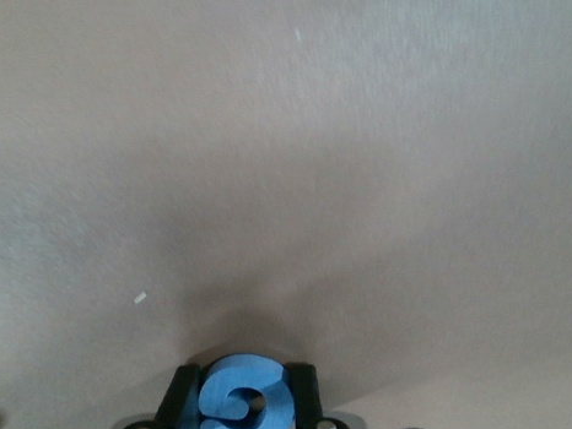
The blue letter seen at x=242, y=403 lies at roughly 145 mm from the camera.
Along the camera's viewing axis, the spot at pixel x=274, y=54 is 139 mm out.
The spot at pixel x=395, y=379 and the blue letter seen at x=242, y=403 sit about 52 mm from each other.
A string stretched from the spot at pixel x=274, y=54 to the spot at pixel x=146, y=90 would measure 39 mm.
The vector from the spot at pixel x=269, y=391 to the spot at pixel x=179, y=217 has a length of 60 mm.
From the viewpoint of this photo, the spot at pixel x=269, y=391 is 142 mm away.
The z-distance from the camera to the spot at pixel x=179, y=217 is 148 mm.
